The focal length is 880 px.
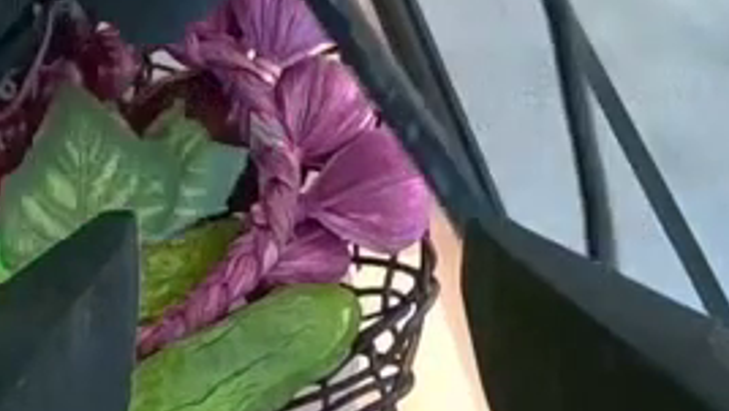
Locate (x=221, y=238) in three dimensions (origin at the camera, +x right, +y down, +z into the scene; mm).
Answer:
(-63, 14, 383)

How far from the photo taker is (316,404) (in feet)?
1.18

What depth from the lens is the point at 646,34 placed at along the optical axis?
2.21m

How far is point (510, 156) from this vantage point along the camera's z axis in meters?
1.81

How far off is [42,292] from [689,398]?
0.06 meters

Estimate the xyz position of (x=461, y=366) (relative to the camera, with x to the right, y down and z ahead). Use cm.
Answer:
(4.8, 8.3, 49.0)

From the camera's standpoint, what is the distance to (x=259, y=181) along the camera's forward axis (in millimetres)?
361

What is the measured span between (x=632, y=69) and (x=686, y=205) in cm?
34.3

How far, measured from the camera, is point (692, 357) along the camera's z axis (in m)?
0.07

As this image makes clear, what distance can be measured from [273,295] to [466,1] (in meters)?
1.72

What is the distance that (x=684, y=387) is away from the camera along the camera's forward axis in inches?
2.77

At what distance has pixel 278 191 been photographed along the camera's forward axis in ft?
1.15

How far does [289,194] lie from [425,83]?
0.23 meters

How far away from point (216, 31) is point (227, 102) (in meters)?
0.03

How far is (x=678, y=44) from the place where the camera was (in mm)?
2249

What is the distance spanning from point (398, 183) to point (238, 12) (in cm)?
9.3

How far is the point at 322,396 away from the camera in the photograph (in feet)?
1.16

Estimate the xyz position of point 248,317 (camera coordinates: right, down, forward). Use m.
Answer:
(-0.044, 0.042, 0.334)
